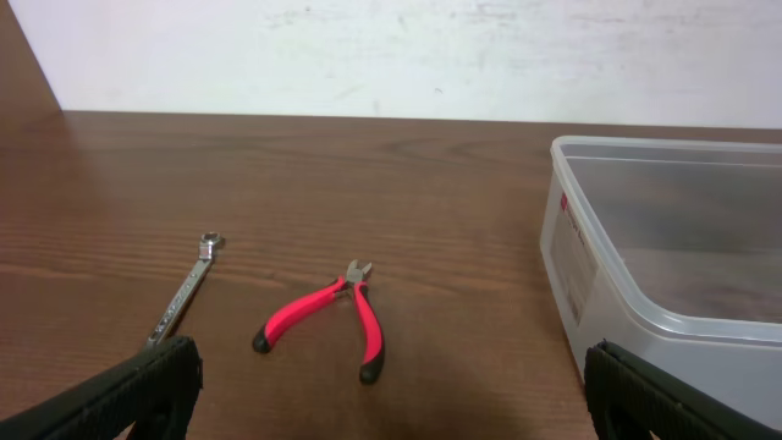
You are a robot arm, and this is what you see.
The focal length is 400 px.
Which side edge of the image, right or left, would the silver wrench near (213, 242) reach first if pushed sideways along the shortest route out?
Left

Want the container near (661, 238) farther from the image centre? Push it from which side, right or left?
Left

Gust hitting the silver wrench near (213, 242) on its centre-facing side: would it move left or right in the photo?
Left

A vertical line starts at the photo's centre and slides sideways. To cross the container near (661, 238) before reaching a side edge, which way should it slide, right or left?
Right

